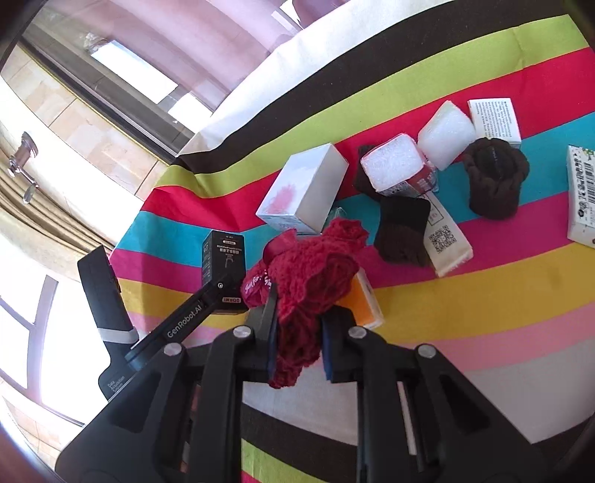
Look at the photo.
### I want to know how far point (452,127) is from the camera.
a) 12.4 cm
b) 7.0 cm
a

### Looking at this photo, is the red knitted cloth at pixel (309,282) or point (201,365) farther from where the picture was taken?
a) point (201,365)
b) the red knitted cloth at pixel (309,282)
b

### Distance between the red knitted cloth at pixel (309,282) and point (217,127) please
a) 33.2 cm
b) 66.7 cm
a

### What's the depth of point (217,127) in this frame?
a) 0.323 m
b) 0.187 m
a

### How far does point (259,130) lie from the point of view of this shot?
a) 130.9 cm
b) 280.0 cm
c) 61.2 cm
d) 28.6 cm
d

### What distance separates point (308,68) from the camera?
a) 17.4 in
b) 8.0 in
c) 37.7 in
b

